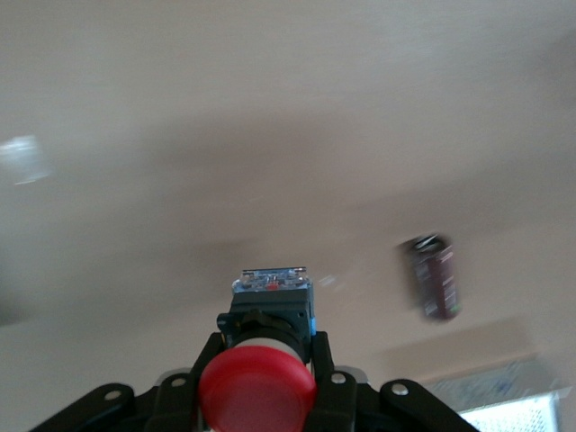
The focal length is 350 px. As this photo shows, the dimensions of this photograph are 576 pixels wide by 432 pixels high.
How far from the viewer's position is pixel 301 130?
24.5 centimetres

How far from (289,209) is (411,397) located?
176mm

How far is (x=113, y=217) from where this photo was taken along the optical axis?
270 millimetres

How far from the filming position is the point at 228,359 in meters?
0.11

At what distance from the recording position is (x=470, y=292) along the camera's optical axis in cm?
28.7

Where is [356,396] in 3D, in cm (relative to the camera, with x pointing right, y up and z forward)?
(2.1, -5.6, 10.9)

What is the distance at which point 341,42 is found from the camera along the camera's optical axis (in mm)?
225

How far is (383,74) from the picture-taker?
0.23 metres

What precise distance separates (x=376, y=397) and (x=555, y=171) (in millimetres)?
235

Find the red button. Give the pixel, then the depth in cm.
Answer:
(257,389), 10.5 cm

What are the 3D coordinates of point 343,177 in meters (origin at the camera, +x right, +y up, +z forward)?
(0.038, 0.031, 0.256)

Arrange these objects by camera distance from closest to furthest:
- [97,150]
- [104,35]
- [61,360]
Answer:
[104,35]
[97,150]
[61,360]

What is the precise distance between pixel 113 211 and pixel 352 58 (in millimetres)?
207

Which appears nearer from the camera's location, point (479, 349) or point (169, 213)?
point (169, 213)

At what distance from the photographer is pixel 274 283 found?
6.63 inches

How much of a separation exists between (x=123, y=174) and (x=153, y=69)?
0.257 feet

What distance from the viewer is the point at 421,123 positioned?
0.24 m

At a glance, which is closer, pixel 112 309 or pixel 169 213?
pixel 169 213
